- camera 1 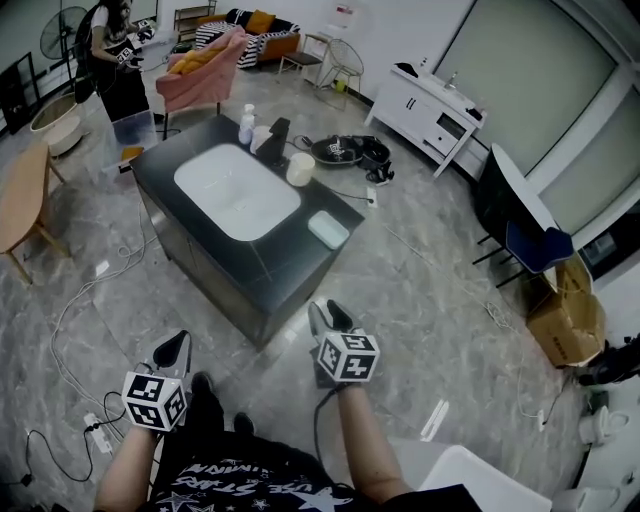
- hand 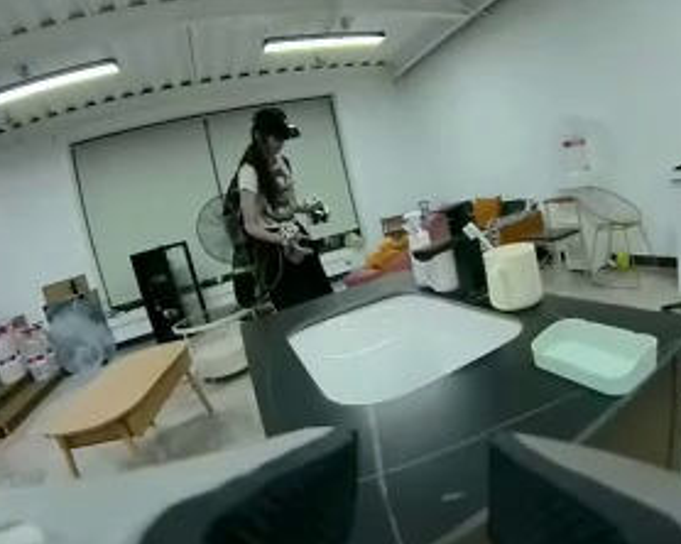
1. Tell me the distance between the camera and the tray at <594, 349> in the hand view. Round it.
32 cm
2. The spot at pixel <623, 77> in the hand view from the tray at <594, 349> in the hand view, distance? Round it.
301 cm
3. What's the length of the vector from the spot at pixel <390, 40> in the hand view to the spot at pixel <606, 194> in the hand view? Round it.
323 cm
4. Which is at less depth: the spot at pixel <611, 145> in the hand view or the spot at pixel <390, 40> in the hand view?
the spot at pixel <611, 145> in the hand view
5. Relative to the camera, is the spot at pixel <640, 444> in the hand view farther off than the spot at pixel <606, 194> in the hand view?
no
